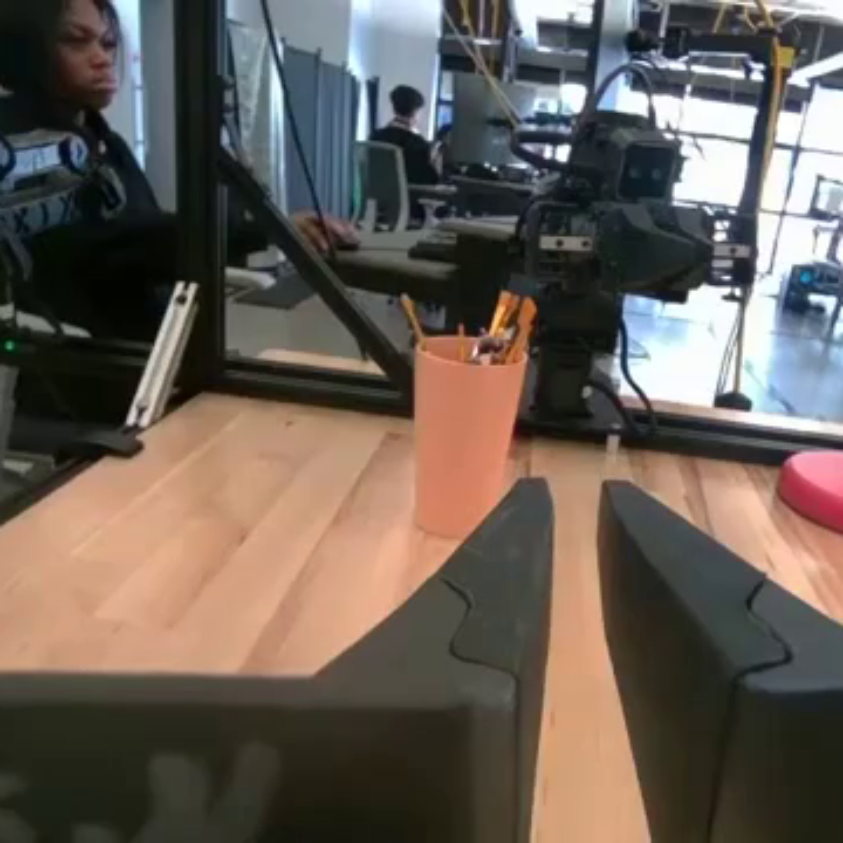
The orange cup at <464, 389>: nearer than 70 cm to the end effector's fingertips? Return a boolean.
true
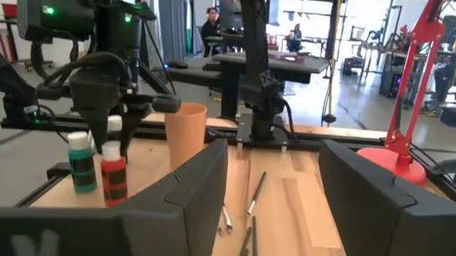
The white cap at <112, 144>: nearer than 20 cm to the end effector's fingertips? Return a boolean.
false
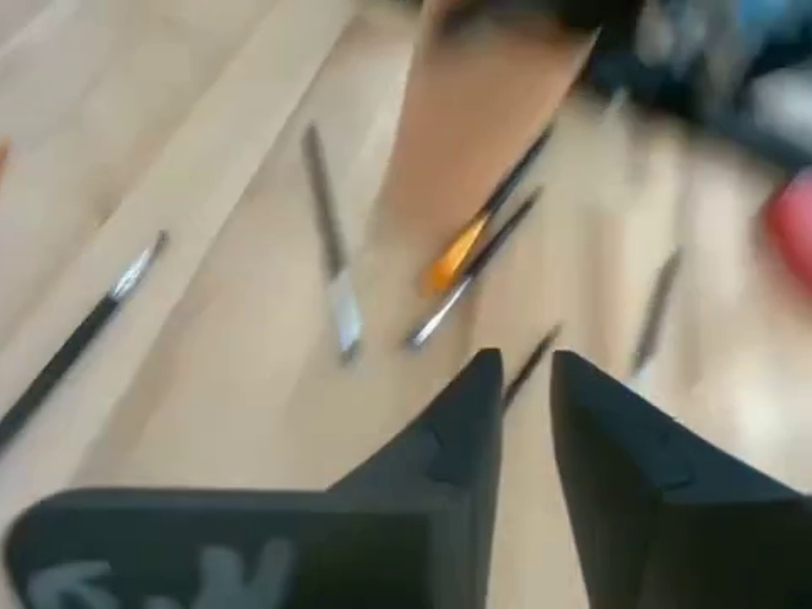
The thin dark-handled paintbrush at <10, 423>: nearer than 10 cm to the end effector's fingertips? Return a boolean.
false
